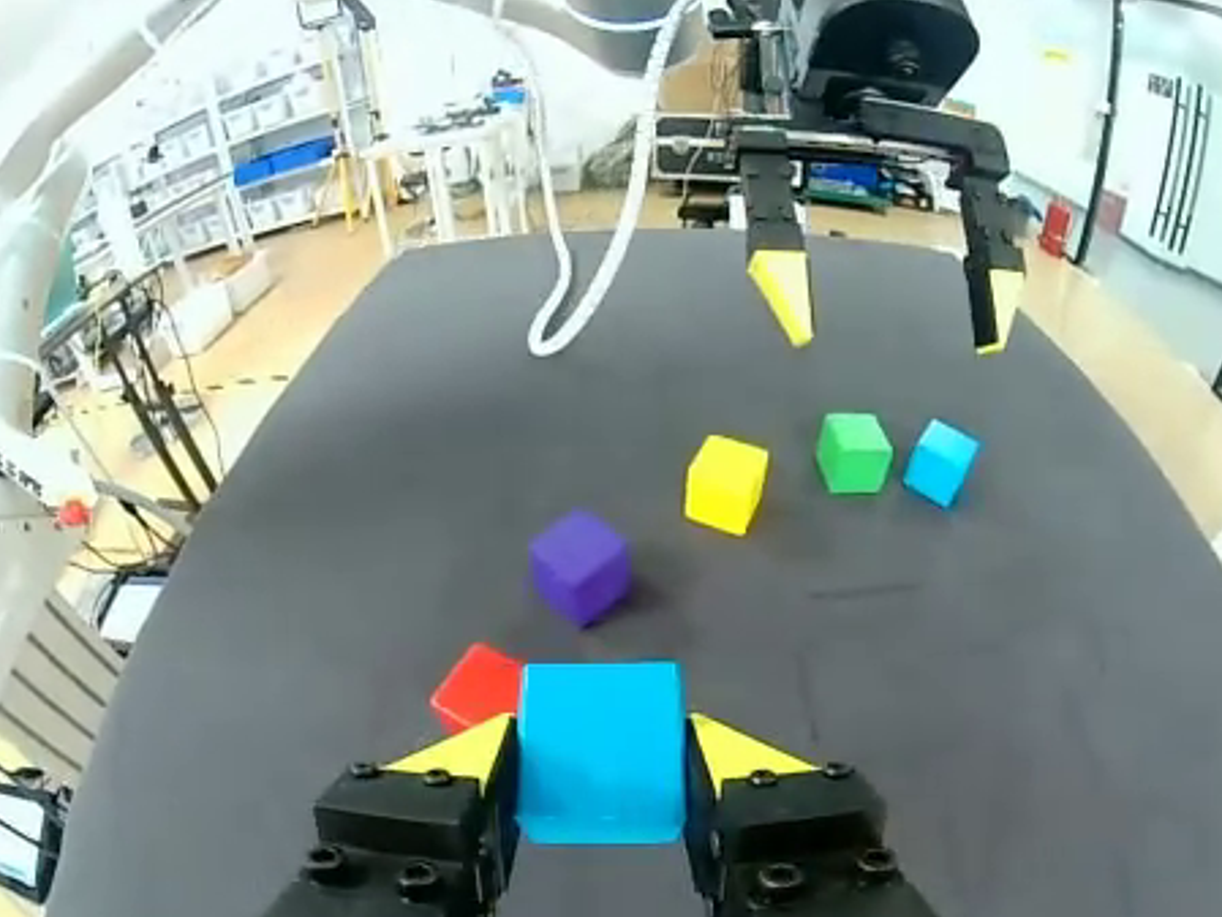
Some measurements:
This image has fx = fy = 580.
How wide is the yellow cube located at [728, 472], so I know how far to open the claw in millimetres? Format: JSON
Answer:
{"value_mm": 33}
Let me know the depth of the green cube located at [855, 453]. Report lengths in millimetres. Format: JSON
Answer:
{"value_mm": 268}
